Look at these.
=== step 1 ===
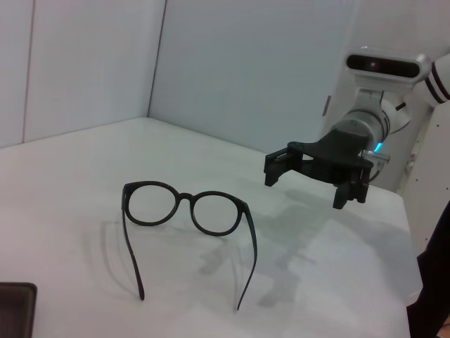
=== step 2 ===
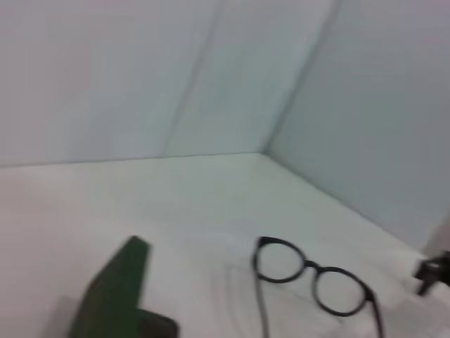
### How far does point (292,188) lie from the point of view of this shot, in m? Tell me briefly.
0.89 metres from the camera.

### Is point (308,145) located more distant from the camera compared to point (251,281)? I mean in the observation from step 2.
yes

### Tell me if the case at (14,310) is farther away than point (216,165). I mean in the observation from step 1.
no

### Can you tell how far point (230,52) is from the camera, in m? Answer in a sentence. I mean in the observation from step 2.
It's roughly 0.71 metres from the lens.

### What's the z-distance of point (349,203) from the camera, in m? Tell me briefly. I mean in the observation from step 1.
Maybe 0.74 metres.

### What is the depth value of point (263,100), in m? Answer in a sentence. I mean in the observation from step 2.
That's 0.90 metres.

